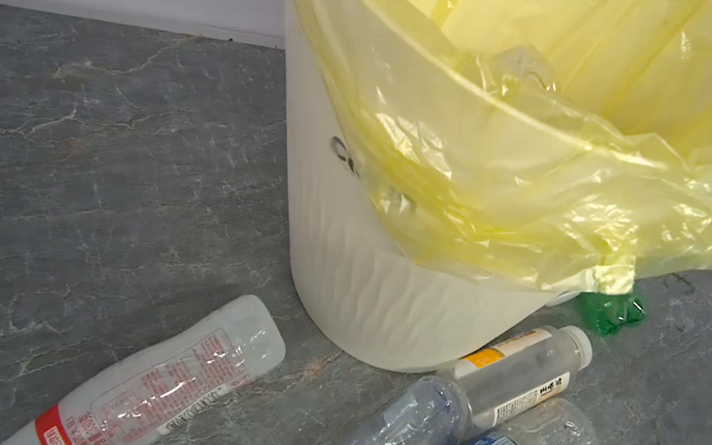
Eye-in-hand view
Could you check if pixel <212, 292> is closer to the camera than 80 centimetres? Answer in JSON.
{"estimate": true}
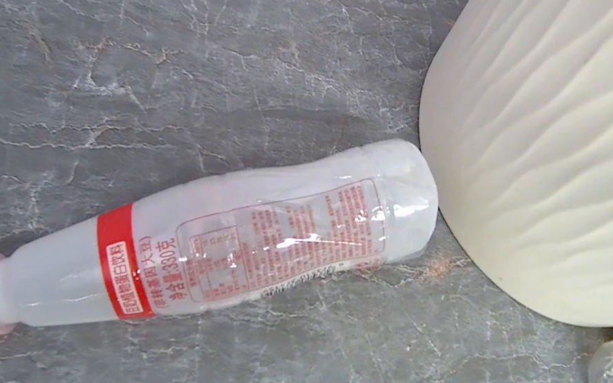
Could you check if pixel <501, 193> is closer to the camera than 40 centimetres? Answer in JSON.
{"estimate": true}
